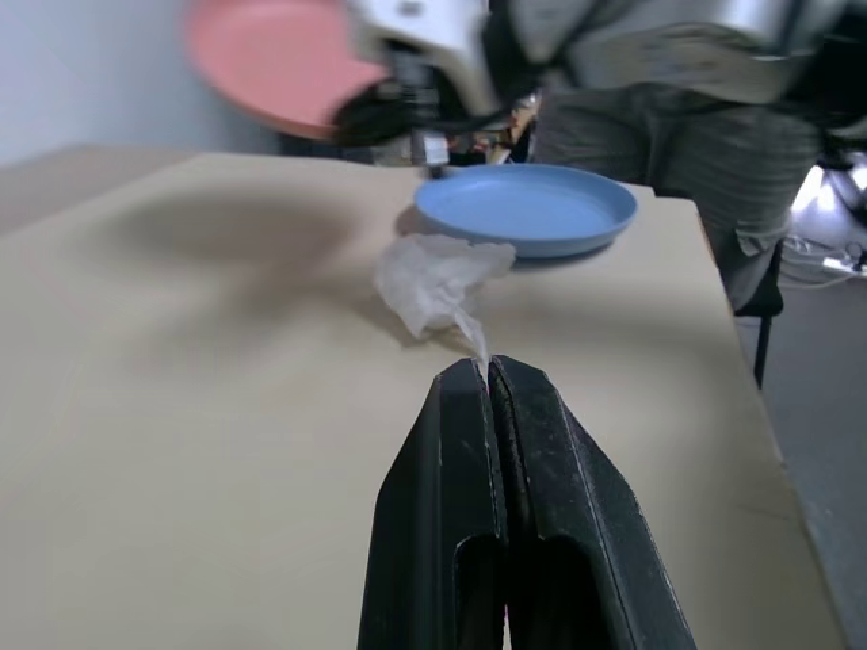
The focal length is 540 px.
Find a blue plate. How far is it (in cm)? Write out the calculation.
Pixel: (546, 210)
Edge pixels: (420, 211), (636, 211)
Apparent size = 636 − 420 = 216 px
True size ≈ 17.9 cm
Depth = focal length × true size ÷ apparent size = 540 × 17.9 ÷ 216 = 44.8 cm
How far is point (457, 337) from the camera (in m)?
0.308
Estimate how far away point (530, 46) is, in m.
0.264
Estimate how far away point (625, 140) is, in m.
0.848
